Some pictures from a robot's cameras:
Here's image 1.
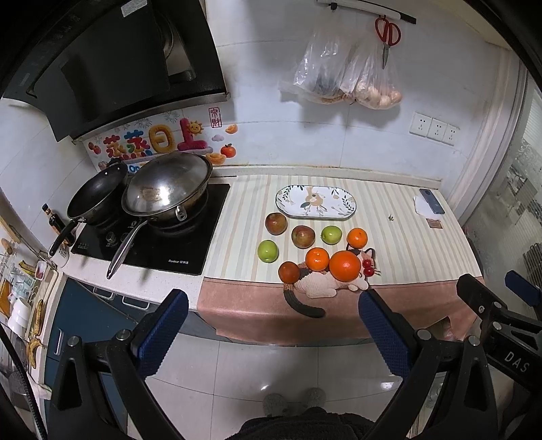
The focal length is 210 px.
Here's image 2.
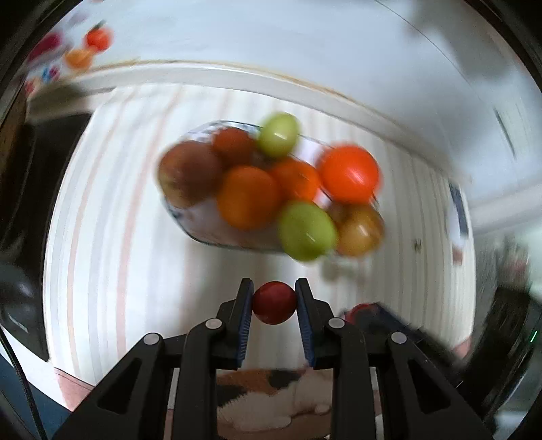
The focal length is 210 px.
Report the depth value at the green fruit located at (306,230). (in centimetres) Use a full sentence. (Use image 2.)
The range from the camera to the green fruit located at (306,230) is 19.1 centimetres.
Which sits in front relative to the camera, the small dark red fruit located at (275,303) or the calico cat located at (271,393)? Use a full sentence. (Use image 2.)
Between the small dark red fruit located at (275,303) and the calico cat located at (271,393), the one more in the foreground is the small dark red fruit.
